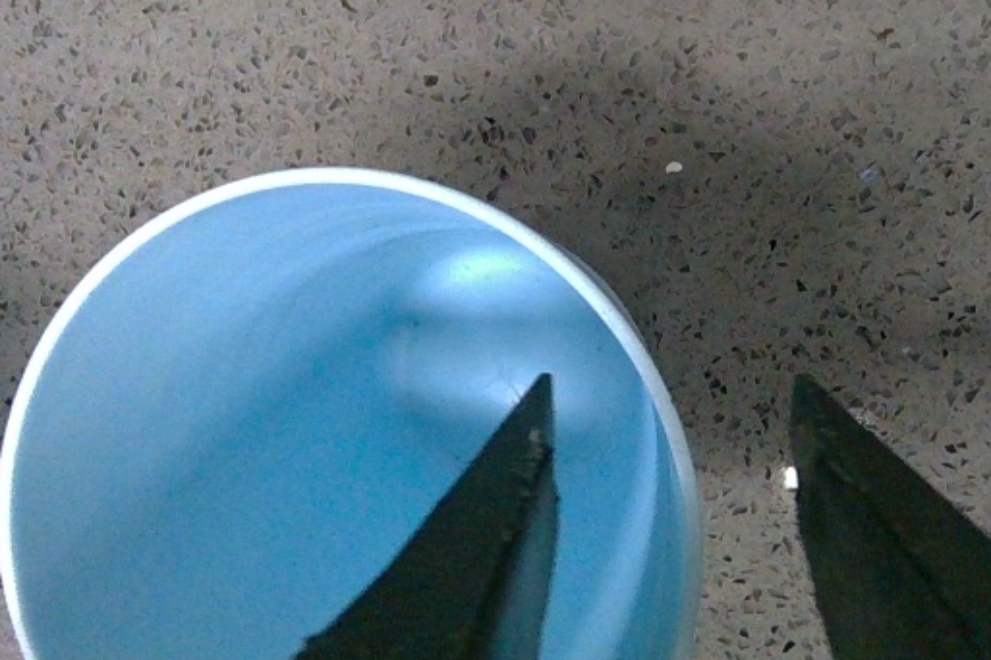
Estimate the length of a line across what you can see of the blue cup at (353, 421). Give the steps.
Real size ~ 7.2 cm
Opposite edges: (10, 421), (677, 421)
Size in pixels = 677 - 10 = 667 px
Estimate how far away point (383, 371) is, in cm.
15.6
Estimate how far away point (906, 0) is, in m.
0.149
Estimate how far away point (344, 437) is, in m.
0.142
